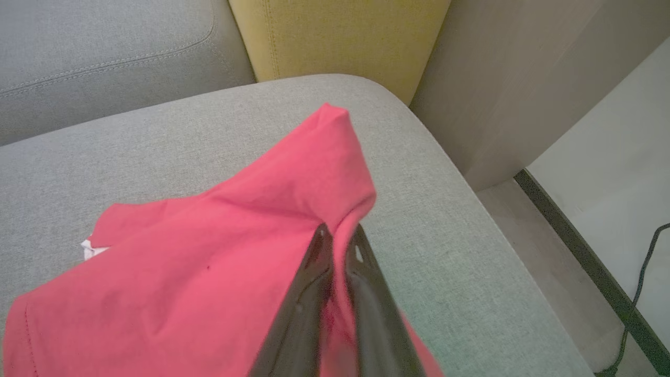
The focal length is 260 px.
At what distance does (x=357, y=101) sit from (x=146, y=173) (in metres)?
0.222

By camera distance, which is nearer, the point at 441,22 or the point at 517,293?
the point at 517,293

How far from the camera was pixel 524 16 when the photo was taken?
1.064 feet

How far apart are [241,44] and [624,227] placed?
83.7 cm

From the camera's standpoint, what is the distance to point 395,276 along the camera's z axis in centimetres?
19.2

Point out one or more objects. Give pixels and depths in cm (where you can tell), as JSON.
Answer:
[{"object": "cable", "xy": [639, 282]}, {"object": "yellow backrest", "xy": [339, 37], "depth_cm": 36.4}, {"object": "garment", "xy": [209, 252]}]

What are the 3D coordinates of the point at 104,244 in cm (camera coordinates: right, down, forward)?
(-16.2, 2.5, 17.6)

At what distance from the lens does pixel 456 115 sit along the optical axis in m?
0.486

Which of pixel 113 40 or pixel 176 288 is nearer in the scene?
pixel 176 288

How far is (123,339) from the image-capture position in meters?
0.149

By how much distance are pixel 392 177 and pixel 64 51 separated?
0.472 meters

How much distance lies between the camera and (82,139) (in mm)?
234

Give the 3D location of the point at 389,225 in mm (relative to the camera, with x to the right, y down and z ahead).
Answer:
(44, 14, 212)

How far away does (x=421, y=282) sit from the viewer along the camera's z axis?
0.192 meters

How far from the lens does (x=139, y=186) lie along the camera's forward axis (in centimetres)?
20.4

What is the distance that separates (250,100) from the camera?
0.914 feet

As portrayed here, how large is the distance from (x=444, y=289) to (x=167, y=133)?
27.7 cm
